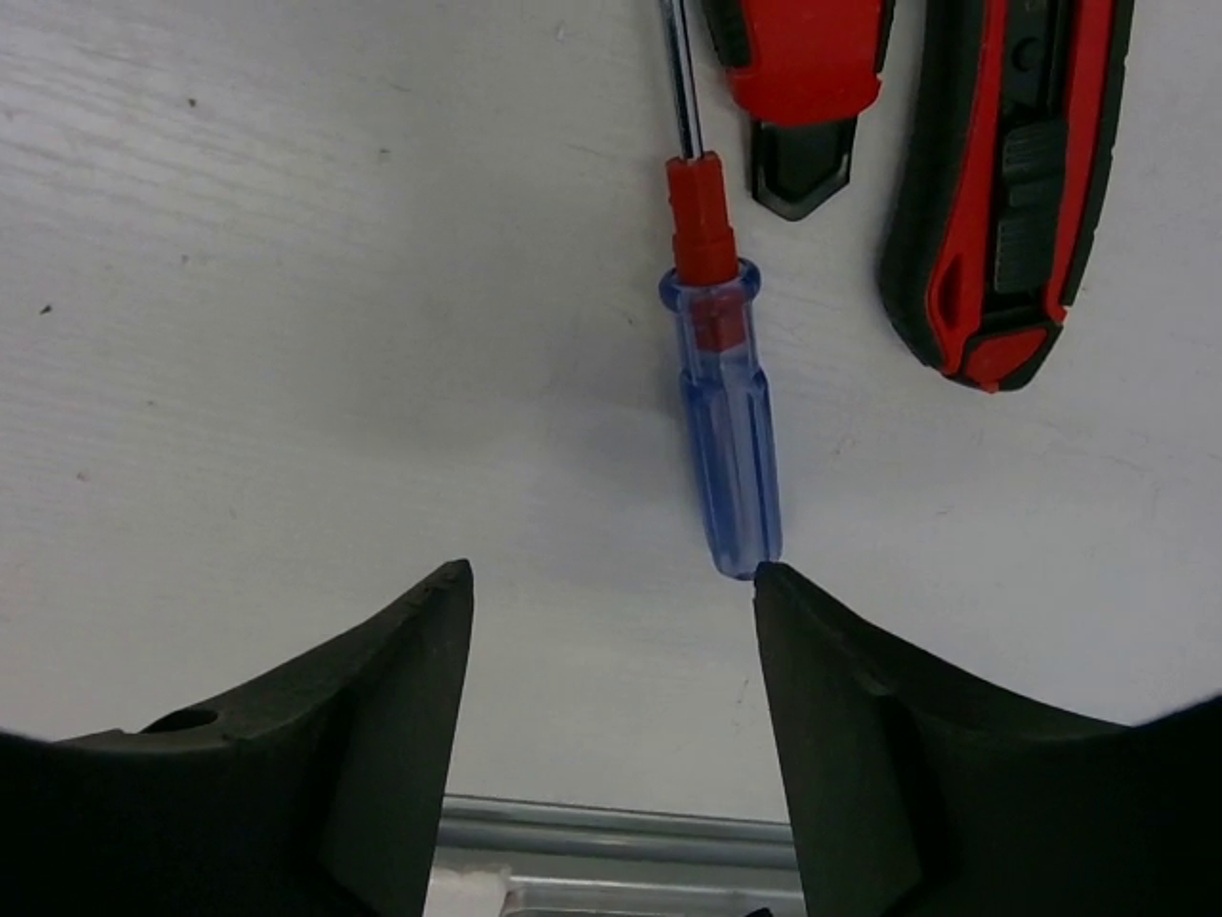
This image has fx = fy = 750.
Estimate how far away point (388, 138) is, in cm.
14.1
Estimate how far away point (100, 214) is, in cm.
14.3
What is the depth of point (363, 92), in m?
0.136
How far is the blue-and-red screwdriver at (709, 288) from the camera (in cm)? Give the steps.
True span ≈ 2.0 cm
Opposite edges: (662, 293), (759, 284)
Span in the image = sqrt((759 - 662)^2 + (293 - 284)^2) = 97 px
Distance from the camera = focal length * true span / span in the image = 750 * 2.0 / 97 = 15.5 cm
